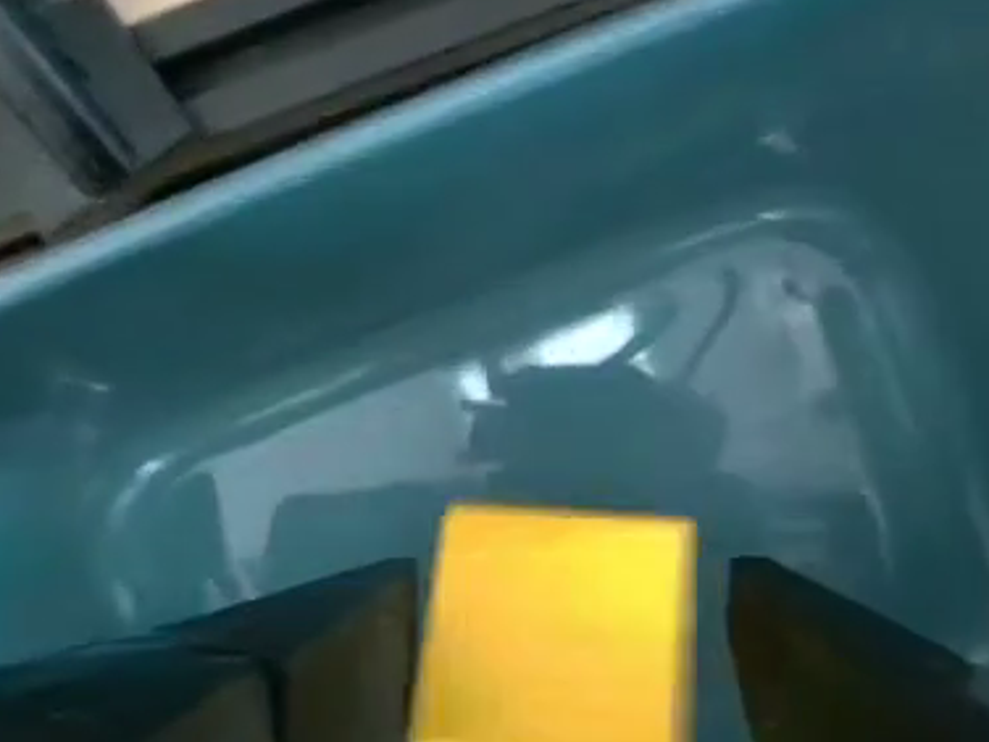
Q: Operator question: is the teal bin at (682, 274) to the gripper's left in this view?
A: no
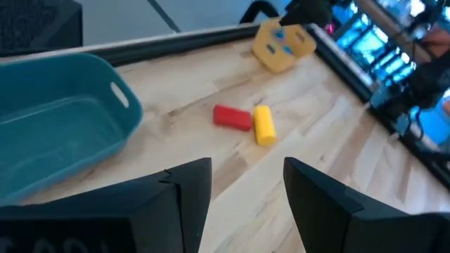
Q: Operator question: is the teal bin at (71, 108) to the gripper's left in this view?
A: yes
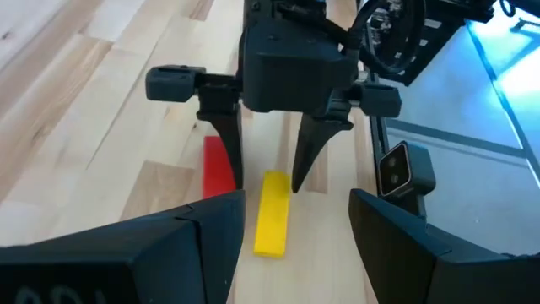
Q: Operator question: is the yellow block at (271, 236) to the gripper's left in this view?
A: yes
